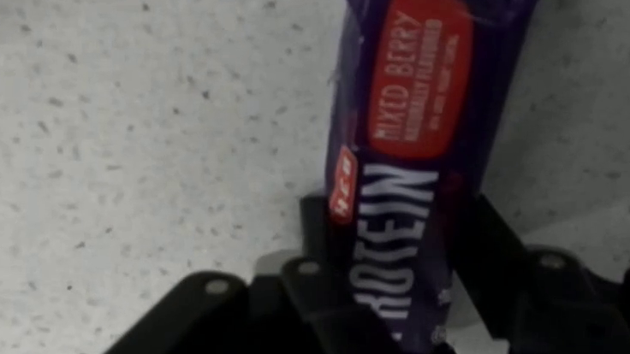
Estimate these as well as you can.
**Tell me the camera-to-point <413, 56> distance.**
Approximately 11.9 centimetres.

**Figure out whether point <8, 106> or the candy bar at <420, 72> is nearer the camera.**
The candy bar at <420, 72>.

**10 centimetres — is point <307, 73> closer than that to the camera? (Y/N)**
N.

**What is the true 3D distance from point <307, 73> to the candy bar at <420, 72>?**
Approximately 3.5 centimetres.

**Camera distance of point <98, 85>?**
Approximately 14.4 centimetres.

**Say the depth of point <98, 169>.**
Approximately 15.7 centimetres.

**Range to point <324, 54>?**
Approximately 14.5 centimetres.

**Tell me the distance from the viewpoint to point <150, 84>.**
Approximately 14.5 centimetres.

